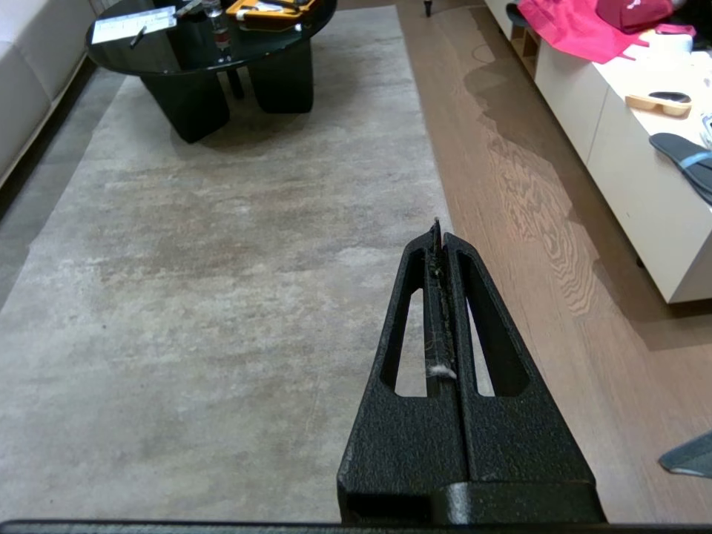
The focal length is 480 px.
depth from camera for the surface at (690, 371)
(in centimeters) 111.9 cm
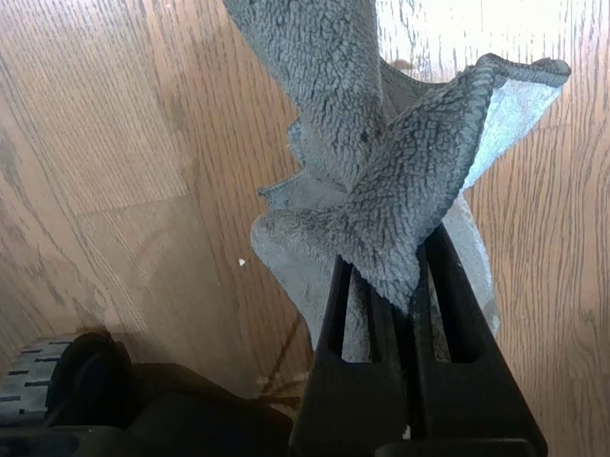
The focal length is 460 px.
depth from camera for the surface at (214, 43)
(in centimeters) 41.9 cm
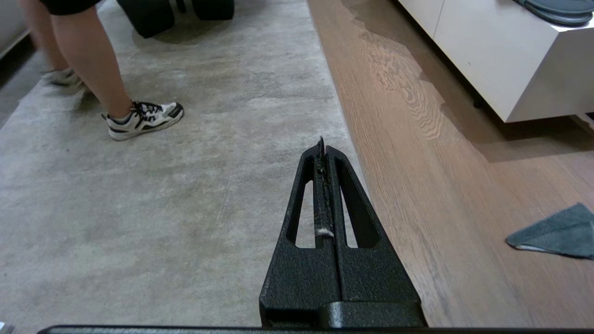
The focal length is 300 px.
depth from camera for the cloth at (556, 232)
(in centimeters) 80.5 cm
